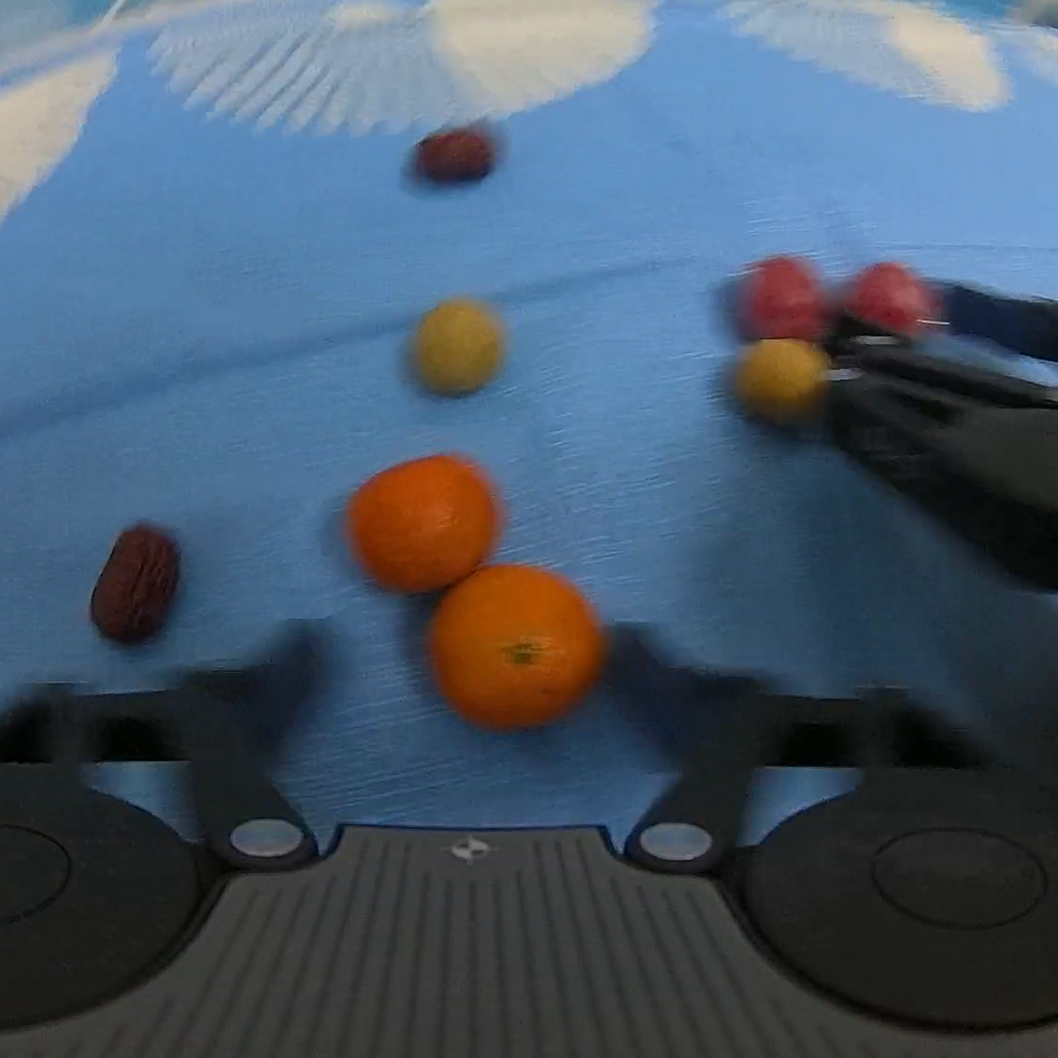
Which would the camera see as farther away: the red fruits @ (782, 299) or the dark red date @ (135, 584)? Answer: red fruits
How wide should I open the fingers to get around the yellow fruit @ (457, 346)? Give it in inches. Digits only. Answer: 1.1
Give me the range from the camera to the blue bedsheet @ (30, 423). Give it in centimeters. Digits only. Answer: 19.6
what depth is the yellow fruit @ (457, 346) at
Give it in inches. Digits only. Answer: 7.4
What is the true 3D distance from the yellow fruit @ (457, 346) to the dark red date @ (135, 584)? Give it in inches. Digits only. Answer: 4.2
